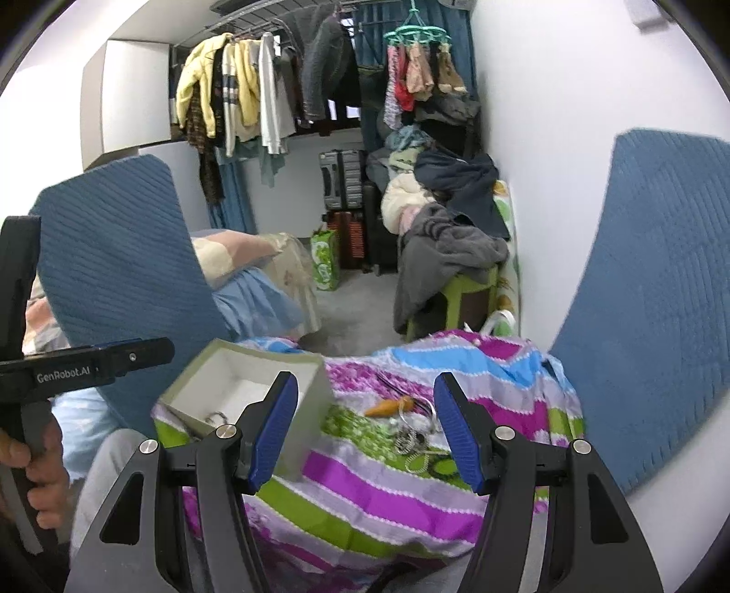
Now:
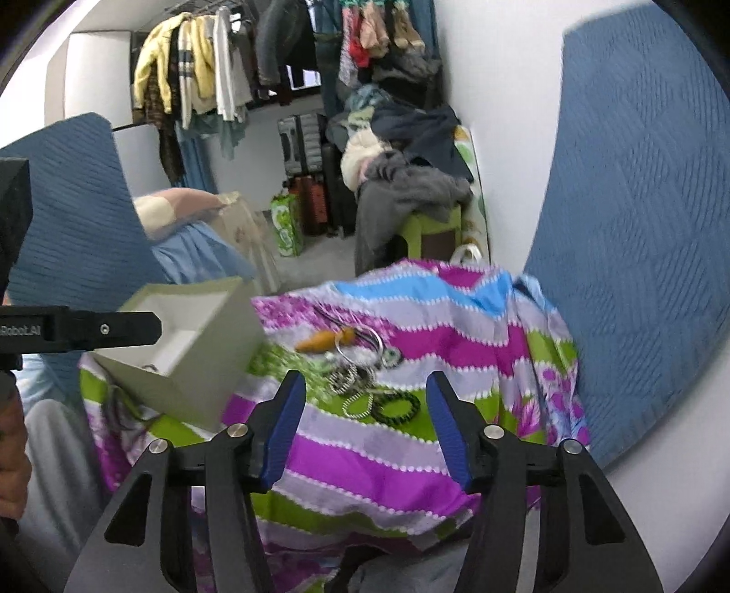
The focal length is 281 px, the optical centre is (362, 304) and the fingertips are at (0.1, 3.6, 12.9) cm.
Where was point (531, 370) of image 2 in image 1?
[548, 439]
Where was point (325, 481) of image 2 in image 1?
[394, 521]
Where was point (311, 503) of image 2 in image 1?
[383, 537]
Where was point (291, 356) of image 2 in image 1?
[360, 420]
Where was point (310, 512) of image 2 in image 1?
[382, 543]
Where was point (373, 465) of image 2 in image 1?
[430, 509]
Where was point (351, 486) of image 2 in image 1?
[414, 524]
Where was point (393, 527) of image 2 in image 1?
[438, 551]
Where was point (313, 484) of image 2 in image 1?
[385, 523]
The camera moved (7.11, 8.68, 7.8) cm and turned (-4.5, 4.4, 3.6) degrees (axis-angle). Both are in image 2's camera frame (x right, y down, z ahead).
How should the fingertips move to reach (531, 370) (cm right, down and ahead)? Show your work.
Same point in image 1: (548, 439)
Lens distortion: too large to triangulate
Depth ≈ 28.1 cm
Right of the camera ≈ 19.8 cm
Down from the camera ≈ 7.8 cm
From the fingertips = (right, down, depth) - fingertips = (19.8, 7.8, 28.1) - (0.1, 3.6, 12.9) = (19.7, 4.2, 15.2) cm
Between the fingers? no
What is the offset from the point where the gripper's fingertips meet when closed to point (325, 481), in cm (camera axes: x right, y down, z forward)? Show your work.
Same point in image 1: (394, 521)
Lens distortion: too large to triangulate
Depth ≈ 22.8 cm
Right of the camera ≈ -3.6 cm
Down from the camera ≈ 17.0 cm
From the fingertips = (right, down, depth) - fingertips = (-3.6, 17.0, 22.8) - (0.1, 3.6, 12.9) = (-3.7, 13.4, 9.9) cm
Between the fingers? no
